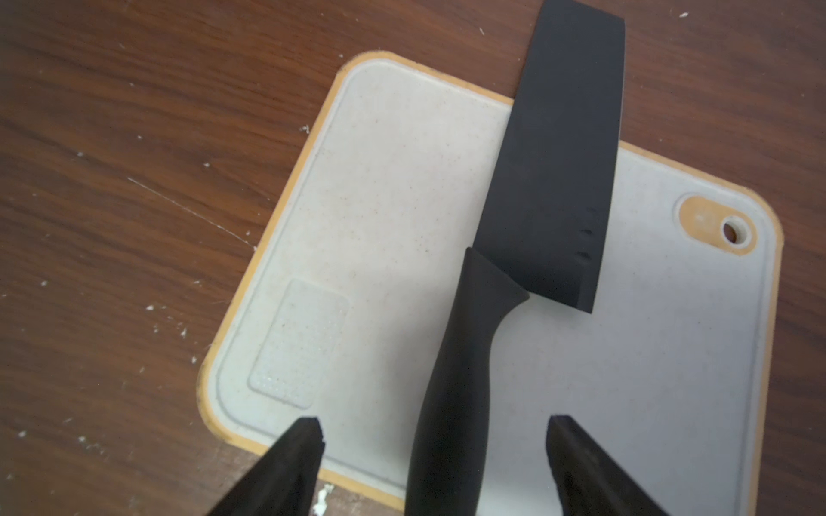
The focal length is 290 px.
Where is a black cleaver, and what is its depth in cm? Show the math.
Location: (534, 251)
Edges: (466, 251), (596, 288)
Size in the image = sqrt((596 - 466)**2 + (288 - 251)**2) = 135 px
True size ~ 7.0 cm
Distance = focal length * true size / size in the image = 290 * 7.0 / 135 = 15.0 cm
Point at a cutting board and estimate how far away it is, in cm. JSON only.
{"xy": [655, 368], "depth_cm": 14.7}
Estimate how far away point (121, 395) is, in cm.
13.6
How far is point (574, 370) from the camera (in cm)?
14.4
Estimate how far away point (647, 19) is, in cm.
20.0
